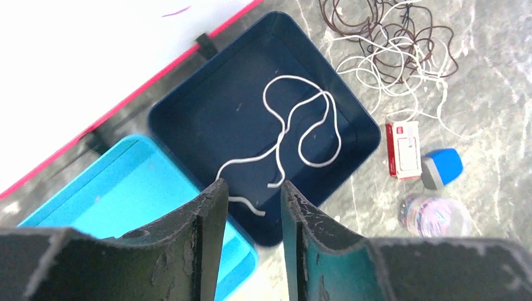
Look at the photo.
### If the gripper stays where it is, which is farther from its fingertips, the red-and-white box at <401, 131> or the dark blue tray at <213, 125>? Answer in JSON.
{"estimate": "red-and-white box"}

### Which way along the image's horizontal axis does the red-and-white box at <401, 131> need to go to meet the whiteboard at <85, 48>? Reply with left or right. Answer in JSON.
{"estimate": "left"}

### Would you say the whiteboard at <85, 48> is farther from the viewer than the red-and-white box at <401, 131>, or closer to the viewer? Answer in JSON.
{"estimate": "closer"}

### The direction from the whiteboard at <85, 48> to the dark blue tray at <213, 125> in the image: down or up? Answer in JSON.
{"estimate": "down"}

